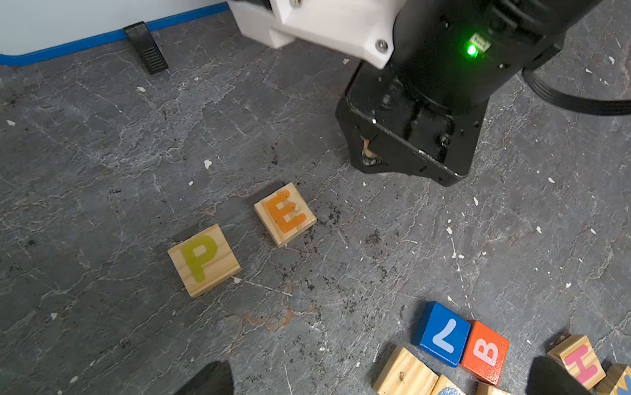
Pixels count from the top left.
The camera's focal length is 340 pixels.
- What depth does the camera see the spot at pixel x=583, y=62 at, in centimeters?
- The depth is 32.5 cm.
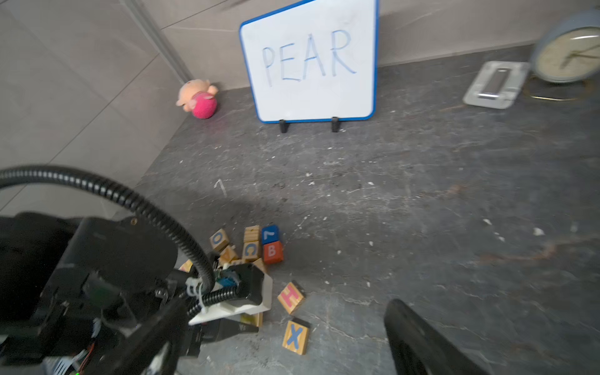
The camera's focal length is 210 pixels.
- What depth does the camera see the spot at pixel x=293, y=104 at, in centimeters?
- The depth is 49.9 cm.
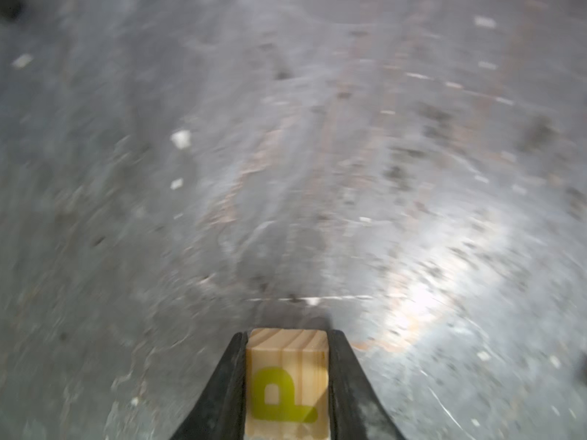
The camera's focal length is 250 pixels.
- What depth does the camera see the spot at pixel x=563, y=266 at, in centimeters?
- The depth is 9.0 cm.
